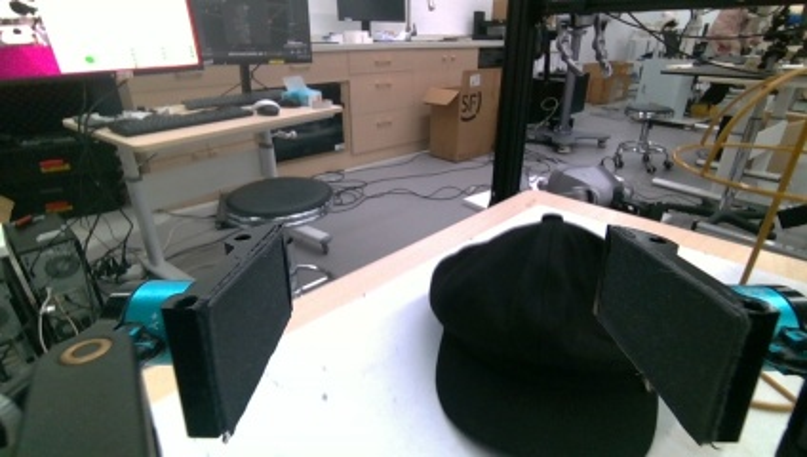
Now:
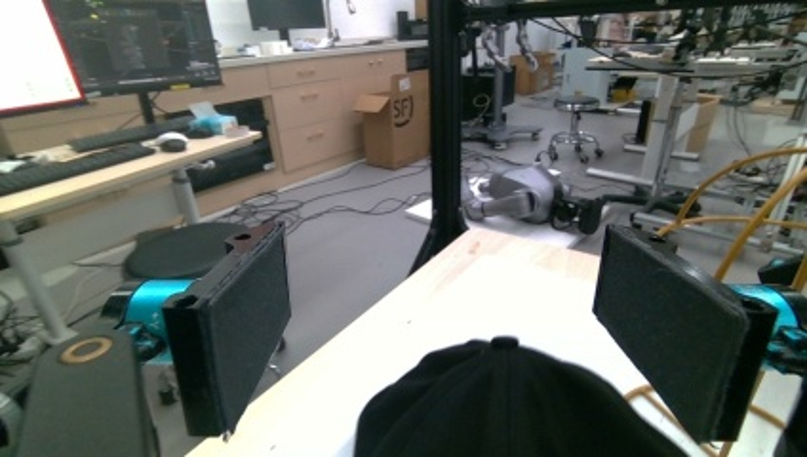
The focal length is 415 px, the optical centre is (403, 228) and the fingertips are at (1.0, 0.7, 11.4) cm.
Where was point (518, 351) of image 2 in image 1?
[561, 222]
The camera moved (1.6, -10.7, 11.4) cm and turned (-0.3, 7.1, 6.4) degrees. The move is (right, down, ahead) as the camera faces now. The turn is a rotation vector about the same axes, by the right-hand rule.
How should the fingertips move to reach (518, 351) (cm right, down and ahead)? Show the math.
Same point in image 1: (561, 222)
Lens distortion: small
Without the rotation = (561, 222) rotated by (0.3, -7.1, -6.4) degrees = (503, 206)
Parallax in y = 206 - 351 = -145 px
Pixels from centre = 206 - 228 = -22 px
Depth = (focal length · move down - pixels from centre · move ahead) / parallax = (415 · (-10.7) - (-22) · 11.4) / (-145) = (-4440.5 - (-250.8)) / (-145) = -4189.7 / (-145) = 28.9 cm
Right of the camera = (x - centre x) · depth / focal length = (518 - 403) · 28.9 / 415 = 8.0 cm
Down from the camera = (y - centre y) · depth / focal length = (351 - 228) · 28.9 / 415 = 8.6 cm
From the fingertips = (right, down, depth) - fingertips = (8.0, 8.6, 28.9) - (1.0, 0.7, 11.4) = (7.0, 7.9, 17.5) cm
Between the fingers? no
